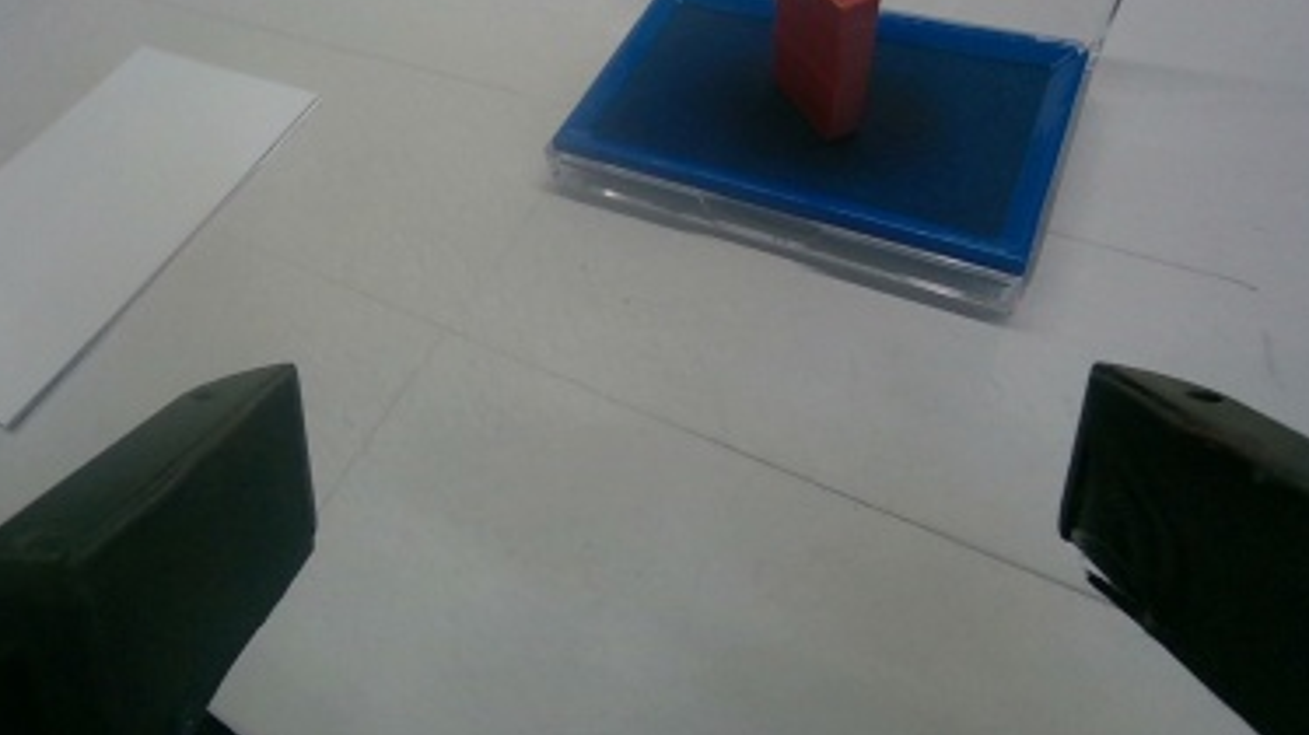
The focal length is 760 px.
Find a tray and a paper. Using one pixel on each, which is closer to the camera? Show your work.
Tray: at (995, 215), depth ≈ 19.1 cm
Paper: at (75, 222), depth ≈ 26.8 cm
Compare the depths: 19.1 < 26.8
Answer: tray
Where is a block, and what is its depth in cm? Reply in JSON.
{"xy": [824, 33], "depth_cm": 18.9}
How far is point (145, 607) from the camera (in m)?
0.06
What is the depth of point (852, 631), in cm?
16.0
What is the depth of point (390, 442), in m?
0.20
